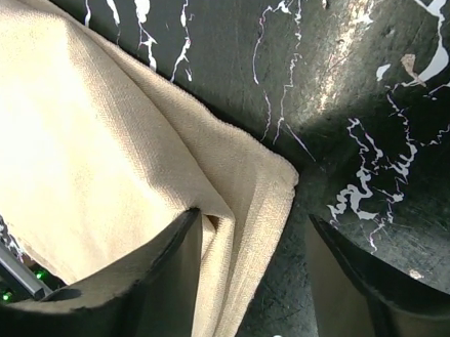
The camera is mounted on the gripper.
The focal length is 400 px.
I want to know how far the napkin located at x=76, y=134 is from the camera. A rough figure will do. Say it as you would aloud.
twenty-two centimetres

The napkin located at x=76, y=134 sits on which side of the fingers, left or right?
left

